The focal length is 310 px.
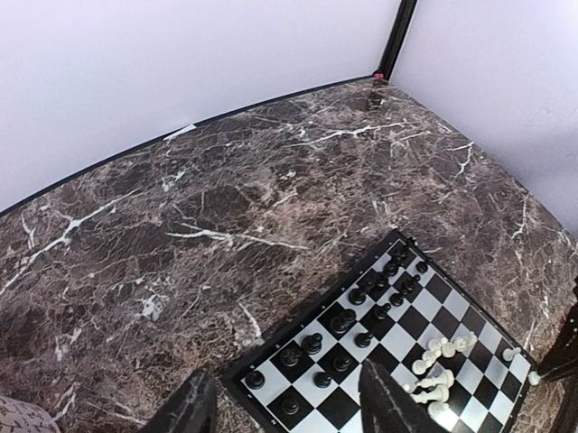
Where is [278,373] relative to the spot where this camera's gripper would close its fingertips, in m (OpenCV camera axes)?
(-0.005, 0.089, 0.168)

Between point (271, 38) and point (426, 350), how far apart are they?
0.535 m

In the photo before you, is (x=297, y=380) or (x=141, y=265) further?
(x=141, y=265)

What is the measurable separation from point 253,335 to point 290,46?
50.6 cm

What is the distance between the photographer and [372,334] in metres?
0.272

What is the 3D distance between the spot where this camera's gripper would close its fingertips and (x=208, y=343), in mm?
218

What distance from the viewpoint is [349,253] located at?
374 millimetres

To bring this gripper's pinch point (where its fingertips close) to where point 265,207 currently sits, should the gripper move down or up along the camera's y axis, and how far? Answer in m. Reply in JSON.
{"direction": "up", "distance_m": 0.068}

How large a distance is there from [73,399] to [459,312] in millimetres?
434

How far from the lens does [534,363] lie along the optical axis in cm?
27.9

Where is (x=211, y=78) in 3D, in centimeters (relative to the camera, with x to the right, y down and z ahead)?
(-11.6, -23.4, 47.5)

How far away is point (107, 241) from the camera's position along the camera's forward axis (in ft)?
1.099

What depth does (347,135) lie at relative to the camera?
1.728 ft

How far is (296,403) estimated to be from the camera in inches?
9.52

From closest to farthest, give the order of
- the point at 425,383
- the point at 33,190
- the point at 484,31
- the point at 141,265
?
the point at 425,383
the point at 141,265
the point at 33,190
the point at 484,31

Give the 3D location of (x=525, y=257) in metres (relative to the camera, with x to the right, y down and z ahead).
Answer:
(0.414, 0.068, 0.410)

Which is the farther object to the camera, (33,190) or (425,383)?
(33,190)

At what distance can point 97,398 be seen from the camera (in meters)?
0.227

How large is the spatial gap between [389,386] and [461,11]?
2.657ft

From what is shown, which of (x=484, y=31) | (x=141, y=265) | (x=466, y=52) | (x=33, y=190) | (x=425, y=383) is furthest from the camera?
(x=466, y=52)

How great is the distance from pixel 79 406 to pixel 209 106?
486 millimetres

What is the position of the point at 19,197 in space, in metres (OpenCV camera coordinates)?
(-0.401, -0.032, 0.357)

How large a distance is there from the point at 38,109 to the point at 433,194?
1.985ft

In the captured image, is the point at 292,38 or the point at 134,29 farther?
the point at 292,38

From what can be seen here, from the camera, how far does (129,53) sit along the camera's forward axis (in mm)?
352

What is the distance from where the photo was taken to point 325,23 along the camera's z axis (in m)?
0.541

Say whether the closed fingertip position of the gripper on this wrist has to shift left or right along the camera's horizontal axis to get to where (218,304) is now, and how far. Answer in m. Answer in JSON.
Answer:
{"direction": "left", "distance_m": 0.068}
